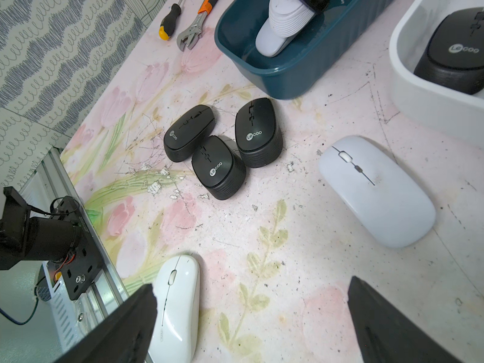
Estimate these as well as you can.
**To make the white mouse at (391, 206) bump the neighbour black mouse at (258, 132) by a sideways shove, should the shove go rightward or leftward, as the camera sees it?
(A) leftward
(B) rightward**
A

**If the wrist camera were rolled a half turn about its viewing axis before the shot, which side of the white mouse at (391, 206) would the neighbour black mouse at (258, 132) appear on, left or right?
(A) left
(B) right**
B

